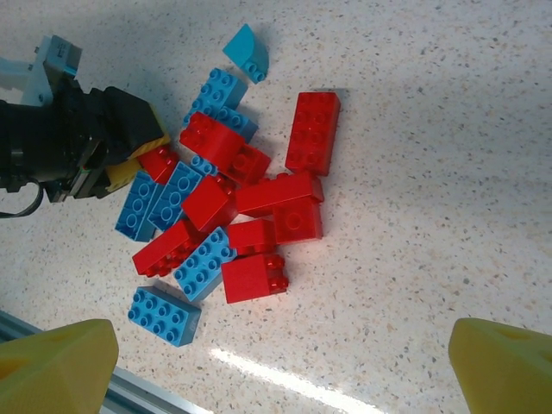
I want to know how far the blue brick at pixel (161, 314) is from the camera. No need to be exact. 29 centimeters
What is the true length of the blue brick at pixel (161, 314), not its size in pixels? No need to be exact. 6 centimeters
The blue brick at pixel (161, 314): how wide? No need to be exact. 3 centimeters
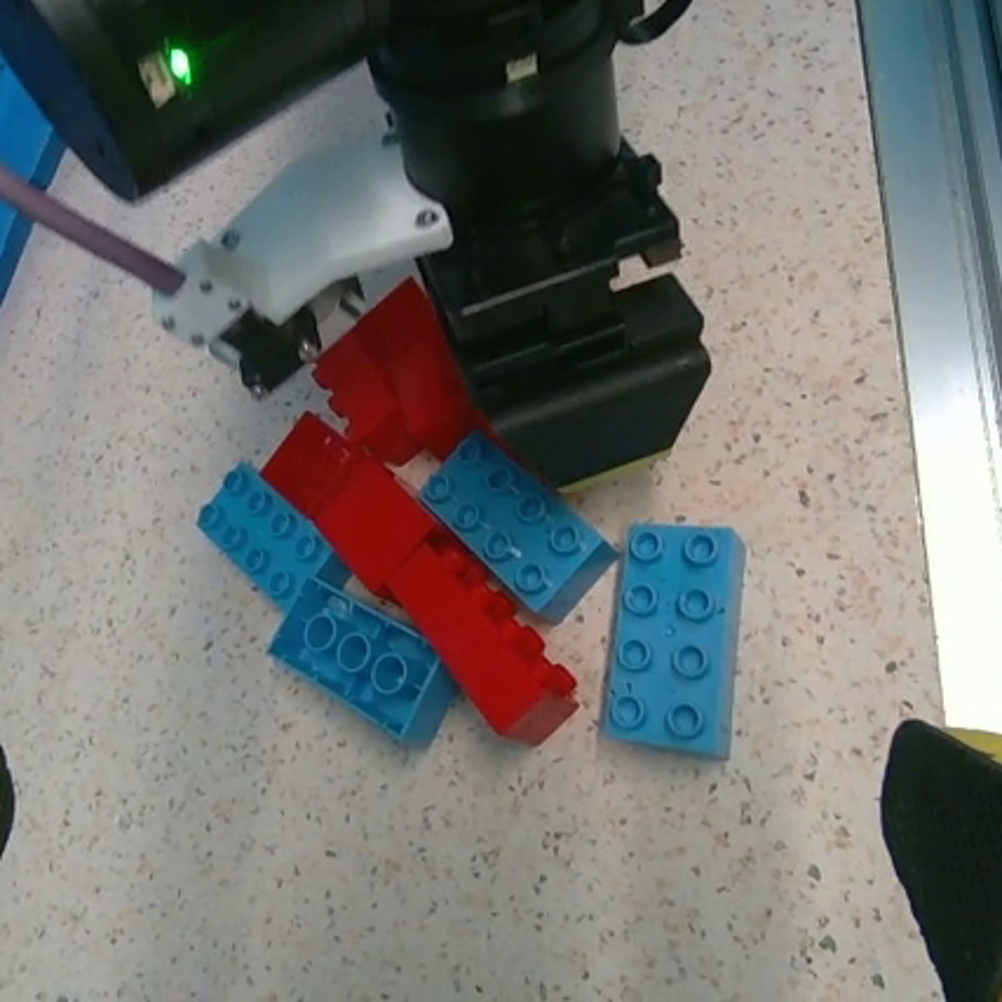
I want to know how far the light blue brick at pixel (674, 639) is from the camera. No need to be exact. 26 centimeters
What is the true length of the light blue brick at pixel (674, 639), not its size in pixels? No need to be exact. 6 centimeters
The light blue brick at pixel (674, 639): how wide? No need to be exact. 3 centimeters
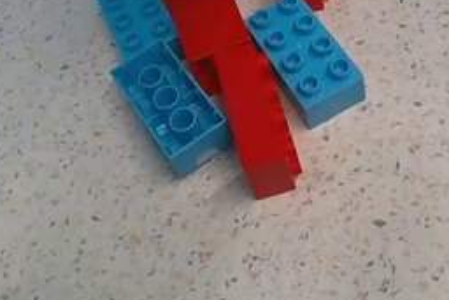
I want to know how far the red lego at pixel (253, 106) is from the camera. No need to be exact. 30 centimeters
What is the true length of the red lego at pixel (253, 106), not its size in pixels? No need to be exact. 7 centimeters
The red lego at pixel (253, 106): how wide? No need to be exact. 2 centimeters
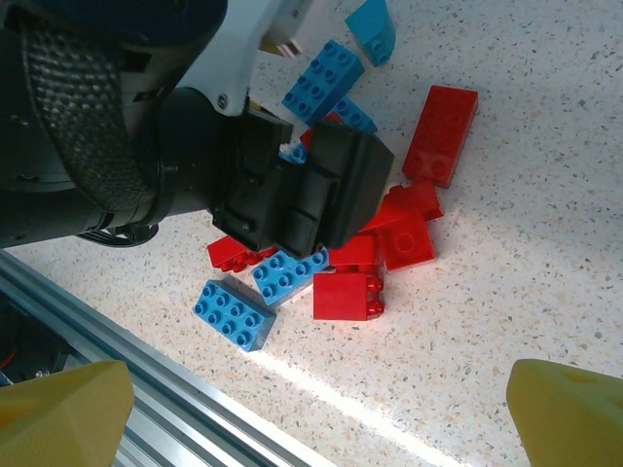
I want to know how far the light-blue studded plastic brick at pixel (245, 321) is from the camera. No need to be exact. 29 centimeters
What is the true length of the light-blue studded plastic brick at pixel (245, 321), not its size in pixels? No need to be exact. 7 centimeters
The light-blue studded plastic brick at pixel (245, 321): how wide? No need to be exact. 3 centimeters
